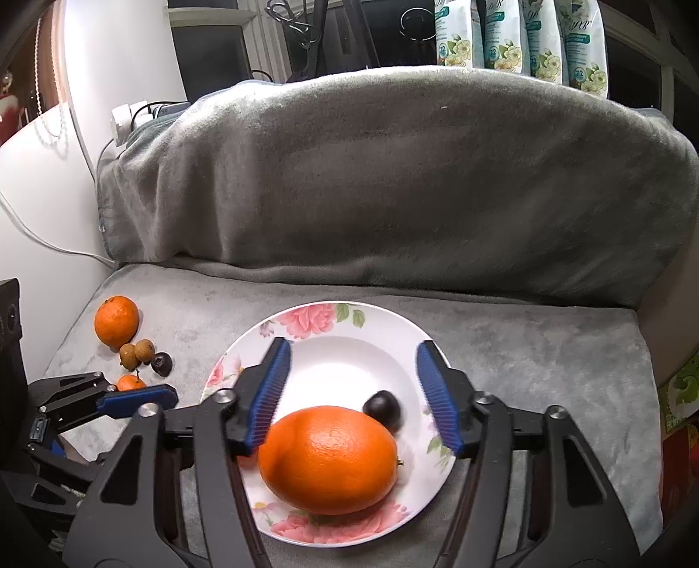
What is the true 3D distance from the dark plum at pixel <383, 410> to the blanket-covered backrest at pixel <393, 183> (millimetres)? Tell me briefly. Around 160 mm.
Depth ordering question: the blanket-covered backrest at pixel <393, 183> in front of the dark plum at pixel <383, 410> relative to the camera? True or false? false
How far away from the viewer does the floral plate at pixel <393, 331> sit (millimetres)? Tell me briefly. I'd estimate 195 mm.
